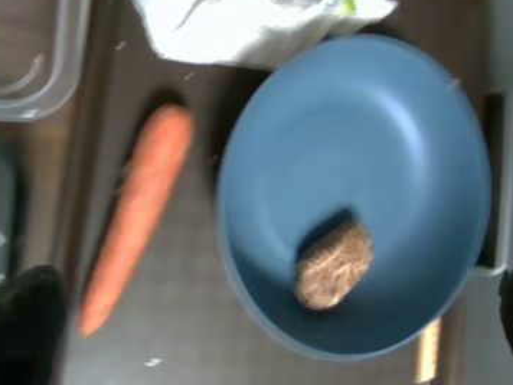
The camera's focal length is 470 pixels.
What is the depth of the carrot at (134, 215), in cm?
26.0
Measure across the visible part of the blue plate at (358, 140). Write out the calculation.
Physical span ≈ 20.0 cm
Edge pixels: (353, 38), (353, 359)
Span in the image = 359 − 38 = 321 px
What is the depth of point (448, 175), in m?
0.350
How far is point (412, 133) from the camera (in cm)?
35.2
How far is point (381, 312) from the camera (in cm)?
32.5
